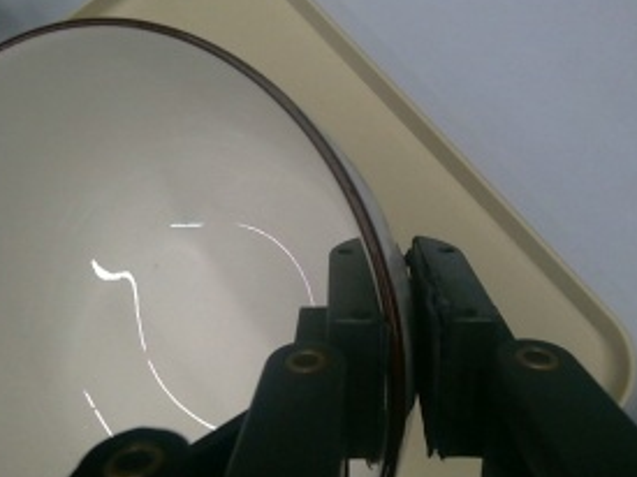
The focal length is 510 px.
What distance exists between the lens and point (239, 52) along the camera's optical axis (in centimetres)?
31.8

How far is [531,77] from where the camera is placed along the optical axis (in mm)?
289

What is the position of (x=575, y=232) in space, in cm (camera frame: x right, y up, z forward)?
(14.0, 0.3, 26.6)

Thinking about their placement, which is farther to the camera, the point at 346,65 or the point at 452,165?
the point at 346,65

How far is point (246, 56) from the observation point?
0.317 meters

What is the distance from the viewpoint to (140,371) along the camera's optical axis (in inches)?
6.49

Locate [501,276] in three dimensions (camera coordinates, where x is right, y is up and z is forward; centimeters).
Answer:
(9.8, -2.0, 26.3)

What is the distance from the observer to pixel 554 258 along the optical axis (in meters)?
0.250

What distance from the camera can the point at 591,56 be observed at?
0.939 feet

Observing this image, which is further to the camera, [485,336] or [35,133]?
[35,133]

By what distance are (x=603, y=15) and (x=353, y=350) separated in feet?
1.031

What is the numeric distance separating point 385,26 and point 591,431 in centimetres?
29.9

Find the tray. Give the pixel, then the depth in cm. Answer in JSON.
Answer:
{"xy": [506, 255], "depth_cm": 26.5}

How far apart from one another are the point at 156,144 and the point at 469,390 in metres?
0.090

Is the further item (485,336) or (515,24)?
(515,24)

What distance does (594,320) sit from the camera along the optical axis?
247 millimetres

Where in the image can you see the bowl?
(91,316)

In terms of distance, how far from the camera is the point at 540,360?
6.6 cm

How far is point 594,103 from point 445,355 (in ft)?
0.878
